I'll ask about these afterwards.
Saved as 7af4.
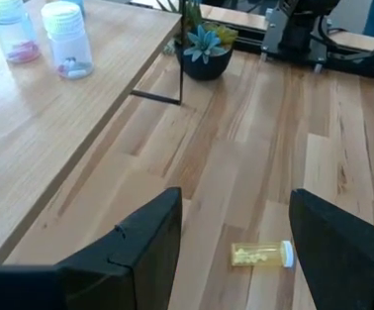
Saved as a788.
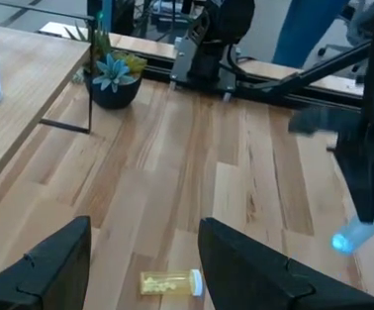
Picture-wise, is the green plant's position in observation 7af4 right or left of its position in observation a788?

Right

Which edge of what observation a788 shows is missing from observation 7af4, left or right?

Right

